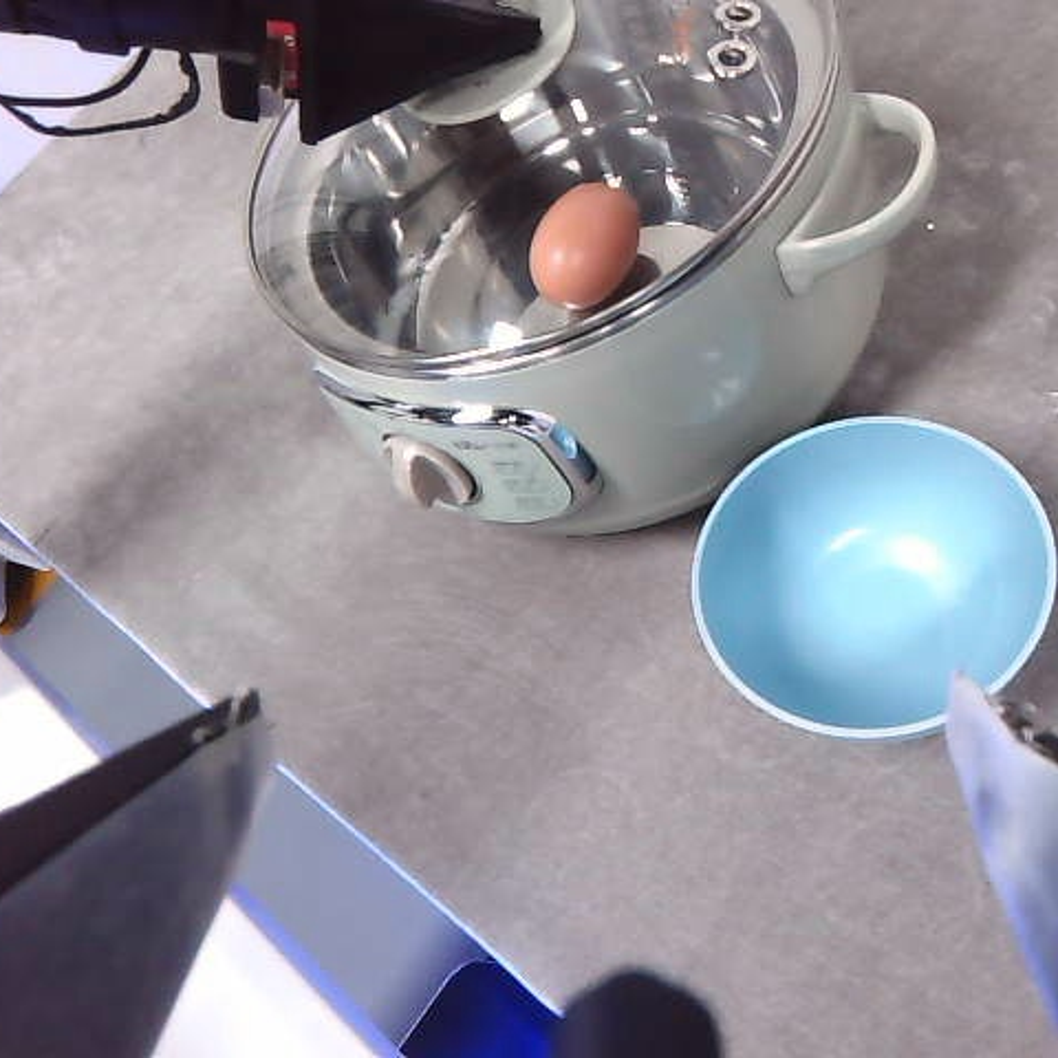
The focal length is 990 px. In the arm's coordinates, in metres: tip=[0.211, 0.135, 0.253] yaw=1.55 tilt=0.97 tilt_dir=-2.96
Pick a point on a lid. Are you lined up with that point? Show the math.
Lid: at (393, 225)
Spot straight below the gripper: (821, 989)
Offset right in the picture ≈ -0.153 m
Offset up in the picture ≈ 0.313 m
Picture right, in the arm's axes = (cos(yaw), sin(yaw)) = (cos(1.55), sin(1.55)) = (0.021, 1.000)
Picture up, in the arm's axes = (-sin(yaw), cos(yaw)) = (-1.000, 0.021)
Move = offset right × picture right + offset up × picture up = -0.153 × (0.021, 1.000) + 0.313 × (-1.000, 0.021) = (-0.316, -0.146) m
New position = tip + move = (0.211, 0.135) + (-0.316, -0.146) = (-0.105, -0.011) m
Distance to move = √((-0.316)² + (-0.146)²) = 0.348 m
Lined up (within 0.02 m)? 0.348 ≥ 0.02, so no
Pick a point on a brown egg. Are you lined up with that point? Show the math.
Brown egg: at (589, 230)
Spot straight below the gripper: (821, 989)
Offset right in the picture ≈ -0.057 m
Offset up in the picture ≈ 0.278 m
Picture right, in the arm's axes = (cos(yaw), sin(yaw)) = (cos(1.55), sin(1.55)) = (0.021, 1.000)
Picture up, in the arm's axes = (-sin(yaw), cos(yaw)) = (-1.000, 0.021)
Move = offset right × picture right + offset up × picture up = -0.057 × (0.021, 1.000) + 0.278 × (-1.000, 0.021) = (-0.279, -0.051) m
New position = tip + move = (0.211, 0.135) + (-0.279, -0.051) = (-0.068, 0.084) m
Distance to move = √((-0.279)² + (-0.051)²) = 0.284 m
Lined up (within 0.02 m)? 0.284 ≥ 0.02, so no
